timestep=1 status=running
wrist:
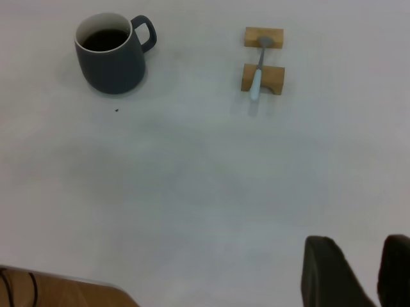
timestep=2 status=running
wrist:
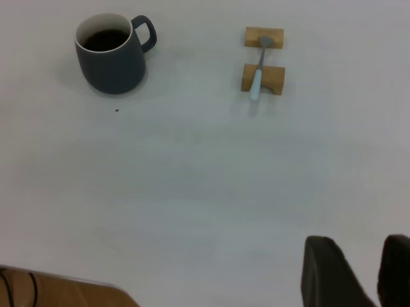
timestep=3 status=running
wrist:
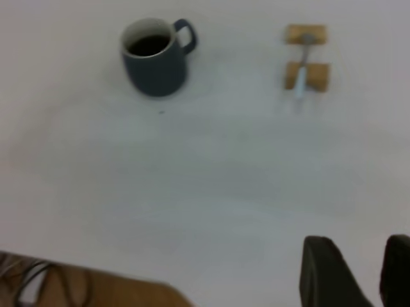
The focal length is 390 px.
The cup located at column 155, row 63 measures 93 mm across.
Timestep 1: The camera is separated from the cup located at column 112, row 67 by 541 mm.
